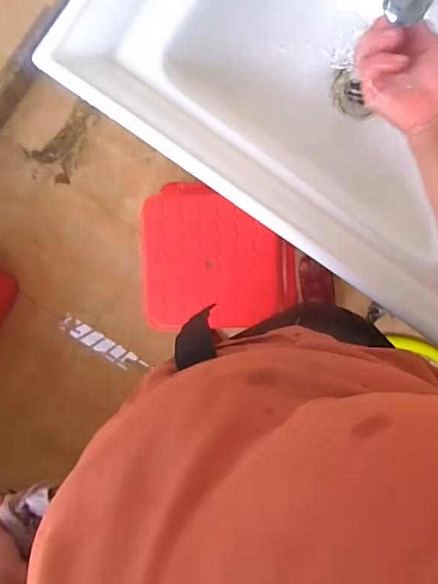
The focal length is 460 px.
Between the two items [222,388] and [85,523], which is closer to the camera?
[85,523]

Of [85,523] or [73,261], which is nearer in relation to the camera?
[85,523]

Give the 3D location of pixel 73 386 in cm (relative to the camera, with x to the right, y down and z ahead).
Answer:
(-36.0, 23.8, 134.9)

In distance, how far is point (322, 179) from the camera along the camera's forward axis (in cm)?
57.2

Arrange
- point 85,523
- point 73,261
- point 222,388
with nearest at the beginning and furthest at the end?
point 85,523 → point 222,388 → point 73,261

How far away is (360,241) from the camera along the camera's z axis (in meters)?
0.443

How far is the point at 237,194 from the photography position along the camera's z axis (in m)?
0.451

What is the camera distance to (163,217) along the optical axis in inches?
35.50

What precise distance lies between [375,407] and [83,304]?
1.201 m

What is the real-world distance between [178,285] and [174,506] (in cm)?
72.5

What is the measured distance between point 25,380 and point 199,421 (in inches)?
46.59

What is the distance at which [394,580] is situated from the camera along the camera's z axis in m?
0.131

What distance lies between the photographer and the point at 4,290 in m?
1.267

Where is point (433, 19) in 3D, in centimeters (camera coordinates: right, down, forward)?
(22.7, -29.0, 43.4)

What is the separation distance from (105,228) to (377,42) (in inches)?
40.34

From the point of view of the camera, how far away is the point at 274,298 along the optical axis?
2.934ft

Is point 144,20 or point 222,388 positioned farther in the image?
point 144,20

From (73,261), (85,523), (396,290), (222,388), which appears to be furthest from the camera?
(73,261)

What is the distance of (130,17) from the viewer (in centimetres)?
43.6

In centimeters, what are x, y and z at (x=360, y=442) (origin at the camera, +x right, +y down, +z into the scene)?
(5.5, 5.6, 17.2)

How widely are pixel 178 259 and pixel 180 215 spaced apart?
8.3 cm

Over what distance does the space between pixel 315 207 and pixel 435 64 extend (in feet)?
0.565

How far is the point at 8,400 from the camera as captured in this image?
1.332 m
